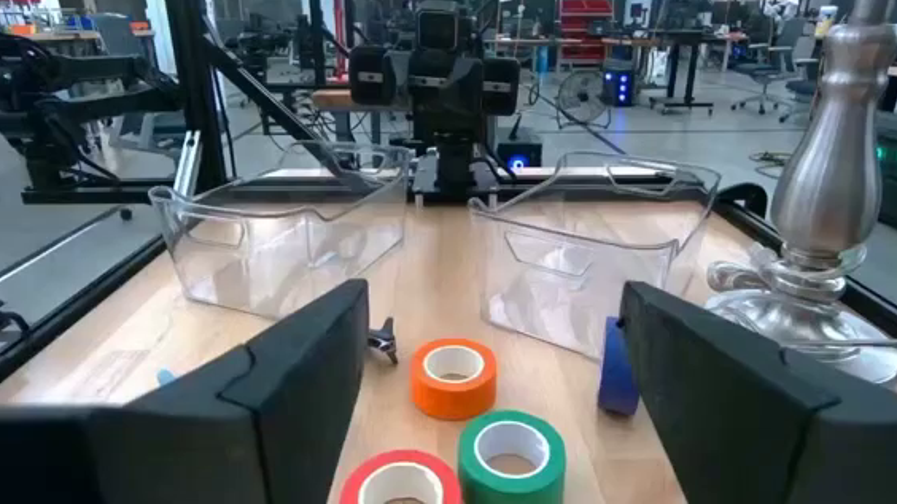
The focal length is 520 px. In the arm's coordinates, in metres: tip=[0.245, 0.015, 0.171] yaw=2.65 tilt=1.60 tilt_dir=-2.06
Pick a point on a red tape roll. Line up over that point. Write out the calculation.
Red tape roll: pixel (401, 472)
Spot straight below the gripper: below the picture
Gap right in the picture ≈ -0.040 m
Gap up in the picture ≈ 0.121 m
Picture right, in the arm's axes = (cos(yaw), sin(yaw)) = (cos(2.65), sin(2.65)) = (-0.882, 0.472)
Picture up, in the arm's axes = (-sin(yaw), cos(yaw)) = (-0.472, -0.882)
Move = gap right × picture right + gap up × picture up = -0.040 × (-0.882, 0.472) + 0.121 × (-0.472, -0.882) = (-0.022, -0.126) m
Target = tip + move = (0.245, 0.015) + (-0.022, -0.126) = (0.223, -0.111) m
Length of the move = √((-0.022)² + (-0.126)²) = 0.128 m
Lined up already (within 0.02 m)? 0.128 ≥ 0.02, so no
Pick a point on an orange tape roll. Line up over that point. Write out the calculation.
Orange tape roll: pixel (455, 361)
Spot straight below the gripper: below the picture
Gap right in the picture ≈ -0.009 m
Gap up in the picture ≈ 0.223 m
Picture right, in the arm's axes = (cos(yaw), sin(yaw)) = (cos(2.65), sin(2.65)) = (-0.882, 0.472)
Picture up, in the arm's axes = (-sin(yaw), cos(yaw)) = (-0.472, -0.882)
Move = gap right × picture right + gap up × picture up = -0.009 × (-0.882, 0.472) + 0.223 × (-0.472, -0.882) = (-0.097, -0.201) m
Target = tip + move = (0.245, 0.015) + (-0.097, -0.201) = (0.148, -0.186) m
Length of the move = √((-0.097)² + (-0.201)²) = 0.223 m
Lined up already (within 0.02 m)? 0.223 ≥ 0.02, so no
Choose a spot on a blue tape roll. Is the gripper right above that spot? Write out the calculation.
Blue tape roll: pixel (617, 387)
Spot straight below the gripper: below the picture
Gap right in the picture ≈ 0.093 m
Gap up in the picture ≈ 0.178 m
Picture right, in the arm's axes = (cos(yaw), sin(yaw)) = (cos(2.65), sin(2.65)) = (-0.882, 0.472)
Picture up, in the arm's axes = (-sin(yaw), cos(yaw)) = (-0.472, -0.882)
Move = gap right × picture right + gap up × picture up = 0.093 × (-0.882, 0.472) + 0.178 × (-0.472, -0.882) = (-0.166, -0.113) m
Target = tip + move = (0.245, 0.015) + (-0.166, -0.113) = (0.079, -0.098) m
Length of the move = √((-0.166)² + (-0.113)²) = 0.201 m
Lined up (within 0.02 m)? 0.201 ≥ 0.02, so no
